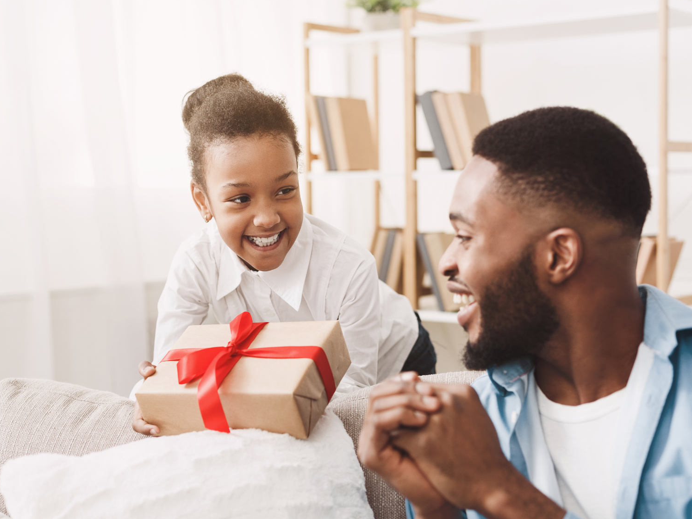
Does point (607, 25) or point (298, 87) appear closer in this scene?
point (607, 25)

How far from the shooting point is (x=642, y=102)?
2.49m

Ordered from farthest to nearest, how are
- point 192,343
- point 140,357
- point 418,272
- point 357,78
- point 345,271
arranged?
1. point 357,78
2. point 418,272
3. point 140,357
4. point 345,271
5. point 192,343

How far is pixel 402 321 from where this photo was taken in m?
1.69

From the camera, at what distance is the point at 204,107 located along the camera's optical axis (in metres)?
1.47

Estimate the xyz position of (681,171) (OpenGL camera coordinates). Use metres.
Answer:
(1.04, 0.27, -2.15)

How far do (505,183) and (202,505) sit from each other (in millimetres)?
511

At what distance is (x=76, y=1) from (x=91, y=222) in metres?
0.65

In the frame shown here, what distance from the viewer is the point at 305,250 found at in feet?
4.99

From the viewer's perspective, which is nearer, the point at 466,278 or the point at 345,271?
the point at 466,278

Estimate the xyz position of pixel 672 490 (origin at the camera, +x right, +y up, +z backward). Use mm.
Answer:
(340, -241, -718)

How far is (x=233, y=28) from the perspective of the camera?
8.30 feet

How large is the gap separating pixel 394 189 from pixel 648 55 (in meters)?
1.17

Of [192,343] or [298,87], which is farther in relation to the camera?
[298,87]

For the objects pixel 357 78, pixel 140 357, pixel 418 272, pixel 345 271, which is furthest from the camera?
pixel 357 78

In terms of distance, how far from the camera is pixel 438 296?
2.54 metres

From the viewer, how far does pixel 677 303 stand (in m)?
0.81

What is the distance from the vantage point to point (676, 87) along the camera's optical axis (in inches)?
93.8

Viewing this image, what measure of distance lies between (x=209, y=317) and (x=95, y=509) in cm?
153

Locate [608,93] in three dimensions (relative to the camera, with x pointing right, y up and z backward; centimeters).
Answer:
(96, 61, -254)

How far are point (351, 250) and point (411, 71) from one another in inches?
44.4

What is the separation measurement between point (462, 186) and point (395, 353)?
0.91 m

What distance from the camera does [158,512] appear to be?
2.60ft
